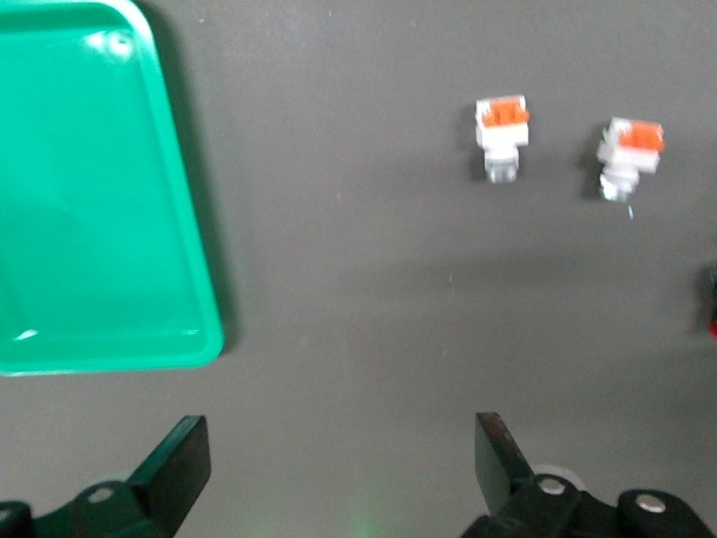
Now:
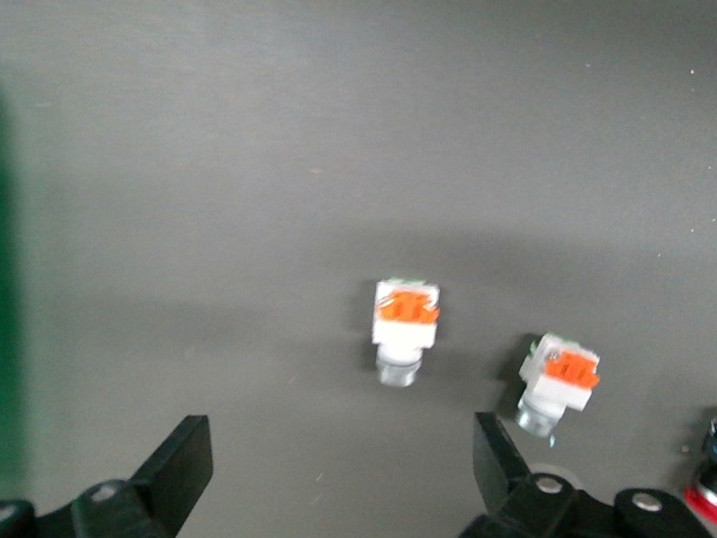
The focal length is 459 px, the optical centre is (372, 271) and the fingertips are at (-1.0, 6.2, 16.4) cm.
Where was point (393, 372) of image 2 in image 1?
[499, 170]
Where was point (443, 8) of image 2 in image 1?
out of view
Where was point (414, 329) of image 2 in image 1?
[512, 130]
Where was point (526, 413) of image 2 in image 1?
[607, 185]
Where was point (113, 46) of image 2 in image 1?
out of view
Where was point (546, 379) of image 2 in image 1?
[621, 151]
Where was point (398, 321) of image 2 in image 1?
[498, 126]
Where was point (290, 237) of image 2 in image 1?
[400, 83]
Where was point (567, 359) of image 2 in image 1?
[635, 130]
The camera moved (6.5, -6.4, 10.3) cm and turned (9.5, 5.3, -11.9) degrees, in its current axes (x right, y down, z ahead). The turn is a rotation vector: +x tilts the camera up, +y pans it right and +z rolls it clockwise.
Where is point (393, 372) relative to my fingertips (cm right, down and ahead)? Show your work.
In image 1: (499, 170)
Lens distortion: small
With the camera's turn undone = (499, 170) rotated by (-9.5, -5.3, 11.9) degrees = (462, 271)
Shift in y = 271 − 372 = -101 px
Pixels from centre = 271 − 271 = 0 px
Depth = (focal length × move down − pixels from centre × move ahead) ÷ shift = (459 × (-6.4) − 0 × 10.3) ÷ (-101) = (-2937.6 − 0) ÷ (-101) = -2937.6 ÷ (-101) = 29.1 cm
Right of the camera = (x − centre x) × depth ÷ focal length = (393 − 372) × 29.1 ÷ 459 = 1.3 cm
Down from the camera = (y − centre y) × depth ÷ focal length = (372 − 271) × 29.1 ÷ 459 = 6.4 cm
Offset = (right, down, depth) − fingertips = (1.3, 6.4, 29.1) − (-1.0, 6.2, 16.4) = (2.3, 0.2, 12.7) cm
Would closing now pinch that exact spot? no
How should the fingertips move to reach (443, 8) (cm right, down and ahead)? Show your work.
In image 1: out of view, so can't triangulate
Depth ≈ 25.9 cm
Right of the camera ≈ 4.1 cm
Down from the camera ≈ -15.0 cm
Offset = (right, down, depth) − fingertips = (4.1, -15.0, 25.9) − (-1.0, 6.2, 16.4) = (5.1, -21.2, 9.5) cm
Would closing now pinch that exact spot? no
